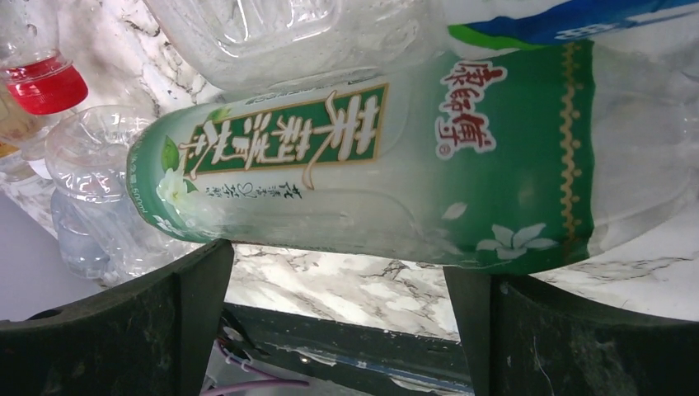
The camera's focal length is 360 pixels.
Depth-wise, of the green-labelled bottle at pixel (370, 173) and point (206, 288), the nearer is the green-labelled bottle at pixel (370, 173).
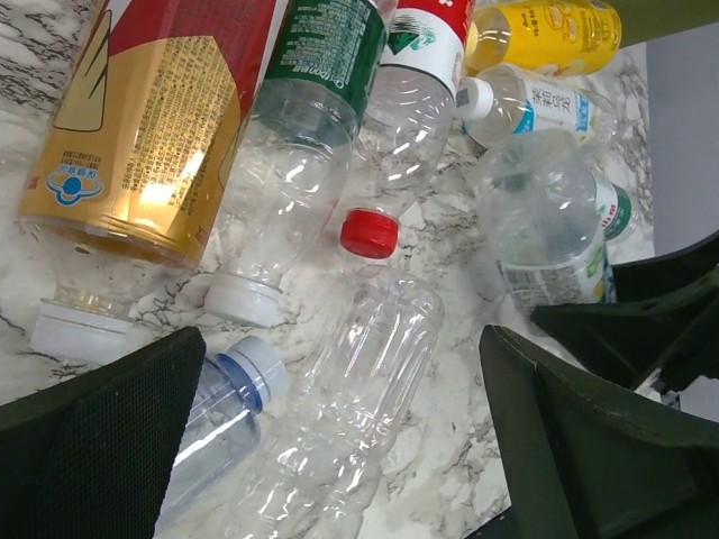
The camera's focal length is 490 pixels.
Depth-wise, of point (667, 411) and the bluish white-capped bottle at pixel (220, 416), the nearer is point (667, 411).
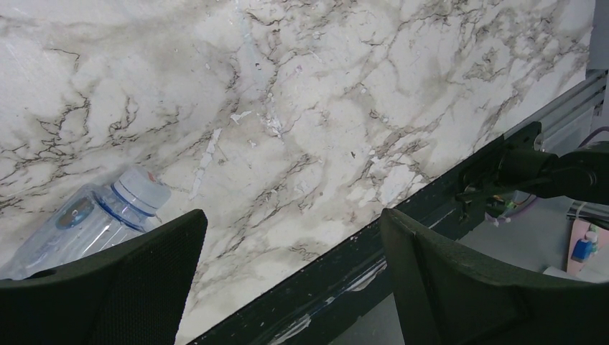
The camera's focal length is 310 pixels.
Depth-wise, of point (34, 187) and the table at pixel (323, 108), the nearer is point (34, 187).
